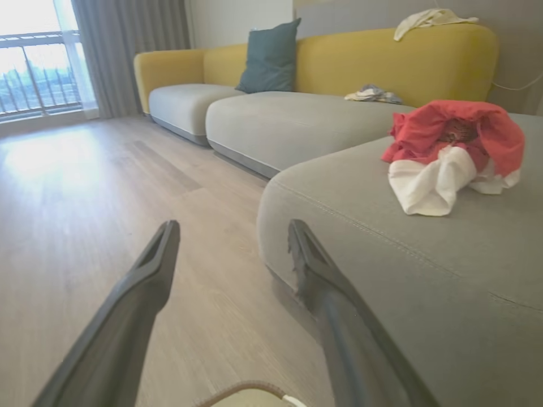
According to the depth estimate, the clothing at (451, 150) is 1.5 feet from the camera.
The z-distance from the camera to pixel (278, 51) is 5.7 feet.
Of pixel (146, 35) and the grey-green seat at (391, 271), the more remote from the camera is pixel (146, 35).
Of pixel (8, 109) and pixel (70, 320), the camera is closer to pixel (70, 320).
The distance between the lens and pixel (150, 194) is 4.3 feet.
